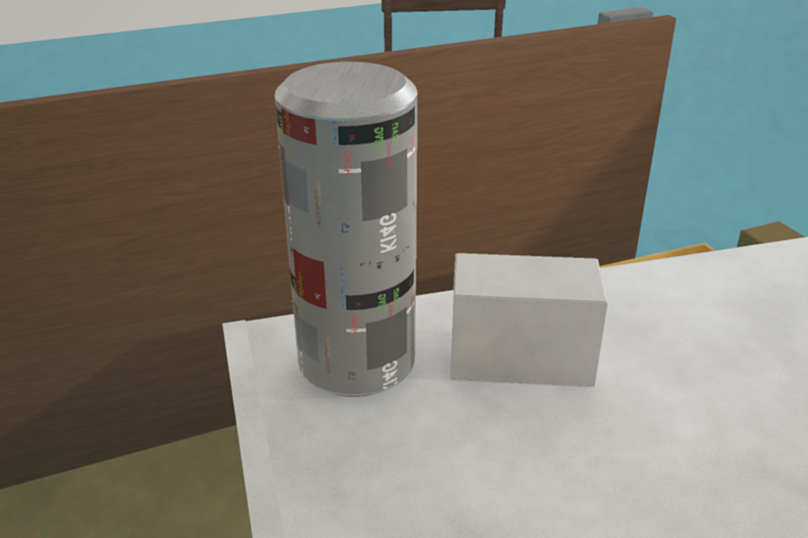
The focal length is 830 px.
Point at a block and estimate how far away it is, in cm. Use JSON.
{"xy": [527, 319], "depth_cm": 35.0}
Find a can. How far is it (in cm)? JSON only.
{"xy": [351, 222], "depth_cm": 31.1}
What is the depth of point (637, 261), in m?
1.192
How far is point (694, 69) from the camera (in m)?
4.208
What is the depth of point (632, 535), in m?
0.298
